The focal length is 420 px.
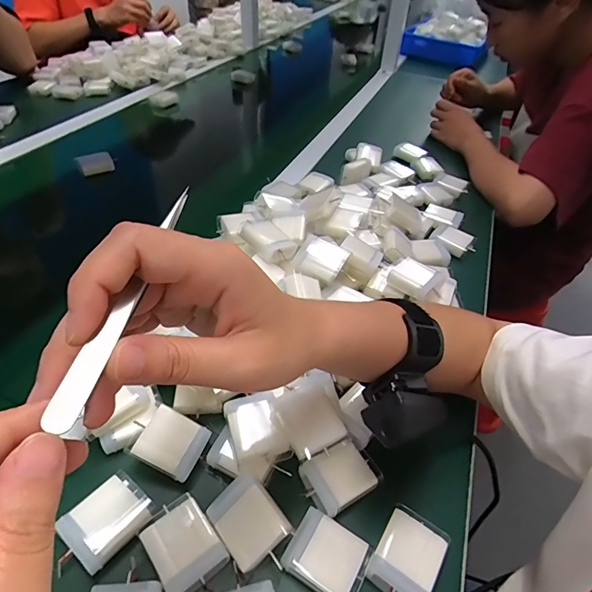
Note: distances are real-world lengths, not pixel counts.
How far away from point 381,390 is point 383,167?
0.481 m

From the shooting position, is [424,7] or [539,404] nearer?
[539,404]

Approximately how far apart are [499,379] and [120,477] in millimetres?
287

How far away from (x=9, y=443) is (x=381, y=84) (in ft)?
4.193

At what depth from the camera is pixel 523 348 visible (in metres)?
0.305

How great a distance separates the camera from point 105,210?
1.109 meters

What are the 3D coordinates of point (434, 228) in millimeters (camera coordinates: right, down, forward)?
(193, -94, 578)

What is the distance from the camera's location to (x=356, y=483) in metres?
0.310

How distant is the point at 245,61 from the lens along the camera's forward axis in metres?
1.267

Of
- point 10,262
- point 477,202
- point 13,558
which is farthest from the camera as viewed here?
point 10,262

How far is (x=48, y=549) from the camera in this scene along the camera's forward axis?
114 mm

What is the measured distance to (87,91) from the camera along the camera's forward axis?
2.943 feet

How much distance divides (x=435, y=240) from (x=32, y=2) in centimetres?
144.7

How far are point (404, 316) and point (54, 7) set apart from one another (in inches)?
61.65

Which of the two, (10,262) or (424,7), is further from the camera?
(424,7)

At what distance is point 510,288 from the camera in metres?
0.875

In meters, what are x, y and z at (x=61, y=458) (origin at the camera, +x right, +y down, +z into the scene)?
(-0.072, 0.050, 0.127)

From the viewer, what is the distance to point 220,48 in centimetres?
118.6

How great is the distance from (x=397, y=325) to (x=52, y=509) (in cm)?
21.3

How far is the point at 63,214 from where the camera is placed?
1045mm

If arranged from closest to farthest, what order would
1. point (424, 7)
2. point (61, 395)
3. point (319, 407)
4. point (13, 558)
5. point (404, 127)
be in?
point (13, 558) → point (61, 395) → point (319, 407) → point (404, 127) → point (424, 7)

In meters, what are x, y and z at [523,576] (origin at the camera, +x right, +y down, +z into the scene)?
(0.195, 0.241, 0.357)

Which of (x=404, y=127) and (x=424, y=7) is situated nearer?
(x=404, y=127)
